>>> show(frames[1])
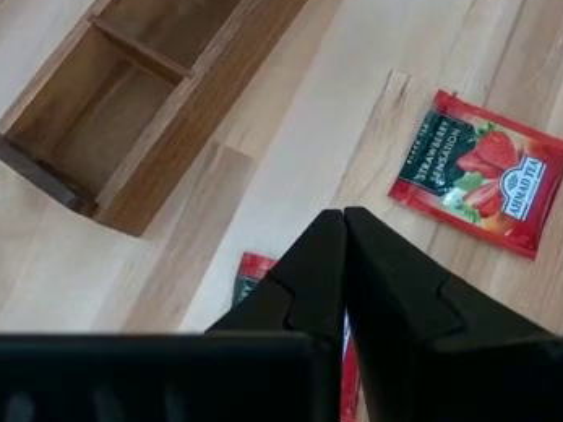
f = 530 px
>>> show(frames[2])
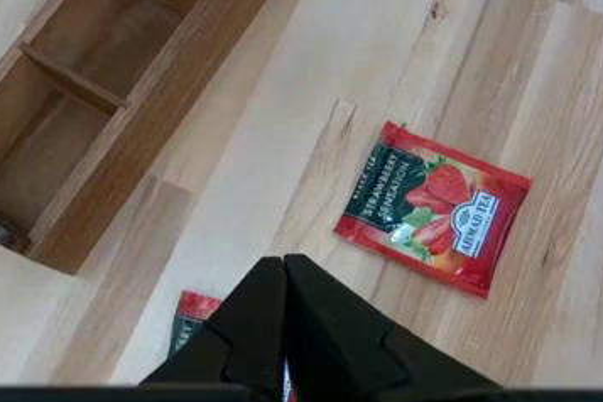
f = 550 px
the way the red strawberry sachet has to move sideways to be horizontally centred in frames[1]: left.
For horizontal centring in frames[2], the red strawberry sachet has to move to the left.
